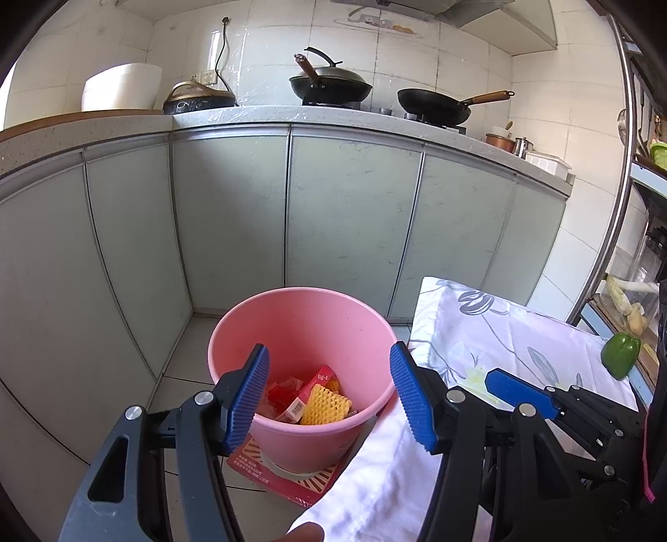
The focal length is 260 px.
extra depth of the spot at pixel (171,178) over the spot at pixel (287,315) - 10 inches
the spot at pixel (288,210) depth from viewpoint - 29 inches
the spot at pixel (159,371) depth value - 25 inches
farthest of the spot at pixel (367,123) and the spot at pixel (285,236) - the spot at pixel (285,236)
depth at the spot at pixel (447,289) - 16 inches
measured distance the spot at pixel (288,210) to the spot at pixel (367,123) - 14 inches
